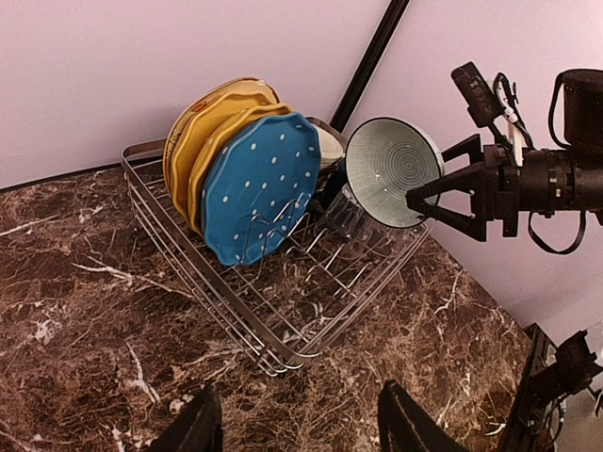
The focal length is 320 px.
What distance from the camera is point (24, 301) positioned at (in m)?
0.263

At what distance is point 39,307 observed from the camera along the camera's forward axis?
0.879 feet

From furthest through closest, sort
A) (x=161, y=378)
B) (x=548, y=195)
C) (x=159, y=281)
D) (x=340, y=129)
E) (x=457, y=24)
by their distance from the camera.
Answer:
(x=340, y=129) → (x=457, y=24) → (x=159, y=281) → (x=161, y=378) → (x=548, y=195)

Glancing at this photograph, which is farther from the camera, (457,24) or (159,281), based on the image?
(457,24)

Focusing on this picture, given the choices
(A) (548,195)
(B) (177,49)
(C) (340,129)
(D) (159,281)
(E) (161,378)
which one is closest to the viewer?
(A) (548,195)

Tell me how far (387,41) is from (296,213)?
1.843ft

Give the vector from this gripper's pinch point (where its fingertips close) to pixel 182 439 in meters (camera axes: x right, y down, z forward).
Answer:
(-0.028, -0.005, -0.031)

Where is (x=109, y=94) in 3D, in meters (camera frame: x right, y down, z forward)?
(-0.279, -0.201, 0.407)

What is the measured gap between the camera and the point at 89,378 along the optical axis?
0.809ft

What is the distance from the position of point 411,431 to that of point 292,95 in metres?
0.705

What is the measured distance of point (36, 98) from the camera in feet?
1.061

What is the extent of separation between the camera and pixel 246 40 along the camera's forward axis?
499 millimetres

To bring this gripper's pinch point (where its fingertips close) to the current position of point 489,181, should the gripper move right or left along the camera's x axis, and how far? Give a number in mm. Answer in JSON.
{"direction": "right", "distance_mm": 154}

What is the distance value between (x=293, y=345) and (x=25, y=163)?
1.551 feet

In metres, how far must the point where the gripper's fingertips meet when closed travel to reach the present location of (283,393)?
0.257

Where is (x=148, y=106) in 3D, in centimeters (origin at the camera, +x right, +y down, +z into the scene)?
(-23.9, -19.8, 47.0)

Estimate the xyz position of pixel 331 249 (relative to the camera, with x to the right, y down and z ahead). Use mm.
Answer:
(60, 35, 518)

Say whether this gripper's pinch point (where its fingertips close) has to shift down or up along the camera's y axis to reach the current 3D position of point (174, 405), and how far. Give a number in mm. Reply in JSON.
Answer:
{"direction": "down", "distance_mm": 118}

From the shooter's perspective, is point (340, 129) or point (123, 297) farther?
point (340, 129)

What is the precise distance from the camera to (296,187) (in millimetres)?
446

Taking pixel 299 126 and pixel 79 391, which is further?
pixel 299 126

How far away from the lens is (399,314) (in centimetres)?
46.8

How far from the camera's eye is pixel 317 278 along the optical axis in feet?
1.512

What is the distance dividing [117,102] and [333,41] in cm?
46.8

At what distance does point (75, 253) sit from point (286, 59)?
1.699ft

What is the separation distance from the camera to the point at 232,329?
13.89 inches

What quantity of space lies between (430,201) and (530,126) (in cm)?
48.7
